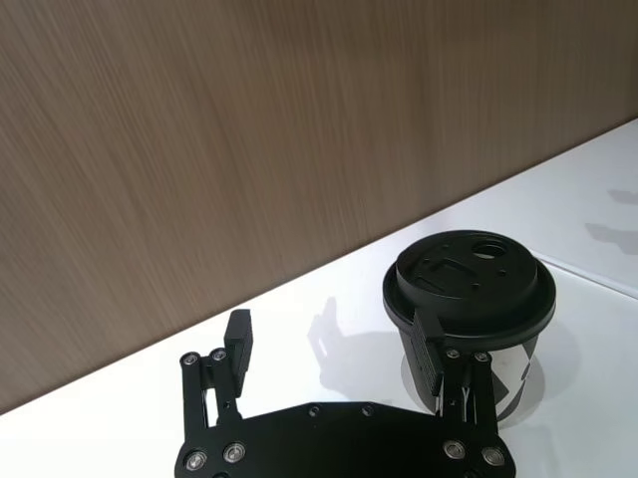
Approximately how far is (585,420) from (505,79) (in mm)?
339

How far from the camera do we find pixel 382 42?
13.60 inches

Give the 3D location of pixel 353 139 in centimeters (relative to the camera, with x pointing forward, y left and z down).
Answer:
(37.6, -3.2, -9.9)

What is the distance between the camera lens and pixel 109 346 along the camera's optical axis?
0.371 metres

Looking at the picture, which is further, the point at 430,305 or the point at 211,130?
the point at 211,130

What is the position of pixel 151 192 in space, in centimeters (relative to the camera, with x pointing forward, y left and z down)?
(32.1, 13.8, -4.2)

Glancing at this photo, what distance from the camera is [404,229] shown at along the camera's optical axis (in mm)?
471

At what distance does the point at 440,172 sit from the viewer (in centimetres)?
44.2

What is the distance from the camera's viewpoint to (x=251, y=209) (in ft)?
1.200

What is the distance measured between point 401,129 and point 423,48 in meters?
0.076

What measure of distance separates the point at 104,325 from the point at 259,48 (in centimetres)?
27.8

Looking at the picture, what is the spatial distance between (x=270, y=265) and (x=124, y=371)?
0.571 feet

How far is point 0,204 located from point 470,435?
1.091ft

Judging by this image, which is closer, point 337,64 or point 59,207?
point 59,207

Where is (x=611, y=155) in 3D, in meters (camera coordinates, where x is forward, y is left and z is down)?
(0.513, -0.385, -0.116)

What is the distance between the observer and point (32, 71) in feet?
0.836

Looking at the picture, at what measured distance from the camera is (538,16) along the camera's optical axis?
0.402 metres

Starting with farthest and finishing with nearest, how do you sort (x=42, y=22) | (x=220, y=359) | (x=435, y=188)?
1. (x=435, y=188)
2. (x=42, y=22)
3. (x=220, y=359)

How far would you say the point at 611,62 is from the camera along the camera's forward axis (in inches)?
18.82

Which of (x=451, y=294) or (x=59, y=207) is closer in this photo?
(x=451, y=294)

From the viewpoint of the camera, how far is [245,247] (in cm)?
38.2

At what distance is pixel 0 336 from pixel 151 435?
0.151 metres

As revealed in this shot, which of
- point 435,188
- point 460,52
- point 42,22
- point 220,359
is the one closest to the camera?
point 220,359
